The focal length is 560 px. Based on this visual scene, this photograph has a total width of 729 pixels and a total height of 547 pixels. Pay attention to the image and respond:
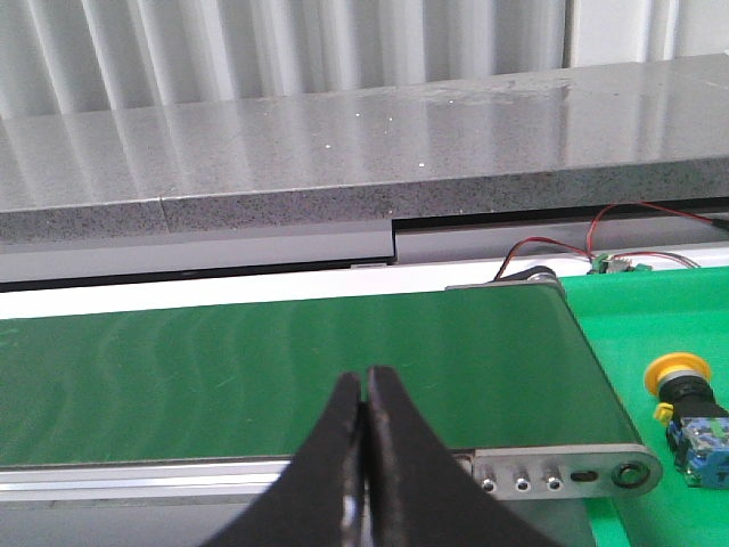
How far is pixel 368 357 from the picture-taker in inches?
13.04

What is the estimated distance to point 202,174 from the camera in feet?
2.063

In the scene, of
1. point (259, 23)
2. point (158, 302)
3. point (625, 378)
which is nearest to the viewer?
point (625, 378)

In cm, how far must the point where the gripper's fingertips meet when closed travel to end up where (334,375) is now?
20.6

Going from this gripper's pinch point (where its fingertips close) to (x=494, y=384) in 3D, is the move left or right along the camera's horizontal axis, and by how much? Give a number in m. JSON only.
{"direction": "right", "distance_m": 0.068}

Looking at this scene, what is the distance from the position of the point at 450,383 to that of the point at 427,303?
8.5 centimetres

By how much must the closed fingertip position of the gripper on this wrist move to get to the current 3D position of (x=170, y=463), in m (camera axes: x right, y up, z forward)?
(-0.095, -0.066, 0.156)

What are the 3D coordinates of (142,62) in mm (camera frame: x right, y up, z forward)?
(-385, 350, 1000)

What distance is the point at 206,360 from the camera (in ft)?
1.131

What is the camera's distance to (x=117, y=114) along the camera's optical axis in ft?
3.364

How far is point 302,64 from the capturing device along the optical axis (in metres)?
0.980

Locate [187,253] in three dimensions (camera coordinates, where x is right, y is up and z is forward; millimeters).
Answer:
(-185, 7, 600)

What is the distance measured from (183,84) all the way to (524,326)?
85.5cm

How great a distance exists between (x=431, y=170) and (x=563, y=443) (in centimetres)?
35.0

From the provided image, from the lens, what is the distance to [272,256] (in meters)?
0.599

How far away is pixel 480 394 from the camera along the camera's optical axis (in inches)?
11.45

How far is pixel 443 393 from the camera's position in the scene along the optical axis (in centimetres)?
29.5

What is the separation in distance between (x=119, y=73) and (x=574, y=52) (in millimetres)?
800

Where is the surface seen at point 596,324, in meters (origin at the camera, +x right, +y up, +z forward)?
(0.188, -0.051, 0.451)

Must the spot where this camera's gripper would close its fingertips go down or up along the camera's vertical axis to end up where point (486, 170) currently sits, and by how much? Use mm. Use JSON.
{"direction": "up", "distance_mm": 118}

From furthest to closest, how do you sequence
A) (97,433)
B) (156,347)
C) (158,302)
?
(158,302) → (156,347) → (97,433)

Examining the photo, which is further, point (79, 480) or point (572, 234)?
point (572, 234)

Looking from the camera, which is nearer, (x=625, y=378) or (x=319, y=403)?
(x=319, y=403)

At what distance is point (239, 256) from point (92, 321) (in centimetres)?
21.4

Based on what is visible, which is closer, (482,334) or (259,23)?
(482,334)

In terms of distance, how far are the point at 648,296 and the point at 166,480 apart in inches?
14.88

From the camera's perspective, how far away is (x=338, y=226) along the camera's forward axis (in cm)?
57.1
